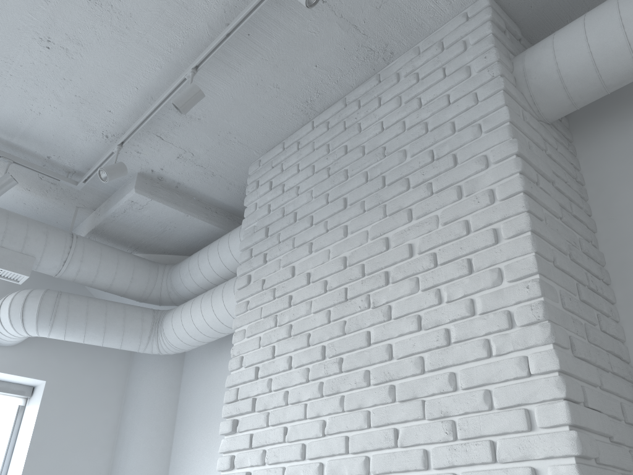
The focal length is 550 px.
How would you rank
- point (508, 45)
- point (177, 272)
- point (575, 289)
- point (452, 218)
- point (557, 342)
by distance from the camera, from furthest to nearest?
1. point (177, 272)
2. point (508, 45)
3. point (452, 218)
4. point (575, 289)
5. point (557, 342)

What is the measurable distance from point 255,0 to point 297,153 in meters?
0.89

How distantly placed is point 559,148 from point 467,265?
76cm

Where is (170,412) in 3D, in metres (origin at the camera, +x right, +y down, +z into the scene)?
(-1.10, 1.31, 4.11)

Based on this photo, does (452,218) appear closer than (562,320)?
No

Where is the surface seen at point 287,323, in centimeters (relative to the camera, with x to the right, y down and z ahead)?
(-13, 40, 253)

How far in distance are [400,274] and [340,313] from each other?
13.1 inches

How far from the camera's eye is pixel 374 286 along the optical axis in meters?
2.17

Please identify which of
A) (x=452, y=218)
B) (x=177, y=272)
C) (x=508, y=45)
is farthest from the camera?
(x=177, y=272)

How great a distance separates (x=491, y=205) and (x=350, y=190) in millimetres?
769

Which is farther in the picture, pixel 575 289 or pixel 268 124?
pixel 268 124

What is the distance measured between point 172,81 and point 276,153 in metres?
0.70

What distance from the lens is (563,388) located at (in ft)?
4.90

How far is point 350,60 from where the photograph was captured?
2641 mm

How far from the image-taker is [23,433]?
3.85 meters

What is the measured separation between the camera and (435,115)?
226 cm

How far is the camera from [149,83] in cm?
280

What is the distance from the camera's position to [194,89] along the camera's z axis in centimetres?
249

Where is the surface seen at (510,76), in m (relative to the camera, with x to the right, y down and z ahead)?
(0.75, -0.62, 2.12)

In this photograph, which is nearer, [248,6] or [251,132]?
[248,6]

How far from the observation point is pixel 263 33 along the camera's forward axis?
2.51 m

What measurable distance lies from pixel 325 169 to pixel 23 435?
293 centimetres

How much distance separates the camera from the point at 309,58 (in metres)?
2.63
